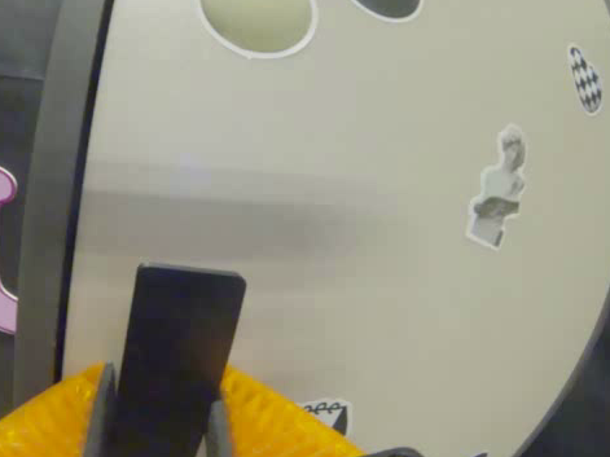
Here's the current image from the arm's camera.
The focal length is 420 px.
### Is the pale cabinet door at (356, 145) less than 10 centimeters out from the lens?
No.

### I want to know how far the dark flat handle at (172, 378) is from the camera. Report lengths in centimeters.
Somewhere near 10.9 centimeters.

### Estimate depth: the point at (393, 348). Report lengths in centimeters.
Around 17.4 centimeters.

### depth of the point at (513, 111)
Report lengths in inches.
7.0 inches from the camera.

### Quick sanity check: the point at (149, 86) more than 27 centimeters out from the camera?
No.

